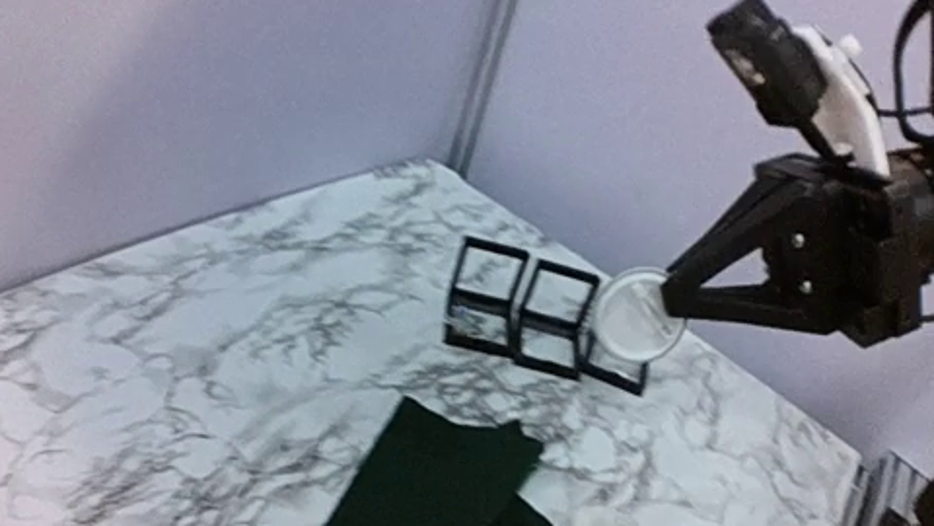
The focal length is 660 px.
Tell me if the brooch would slide into a 10 millimeters opening without touching the sides. Yes or no?

No.

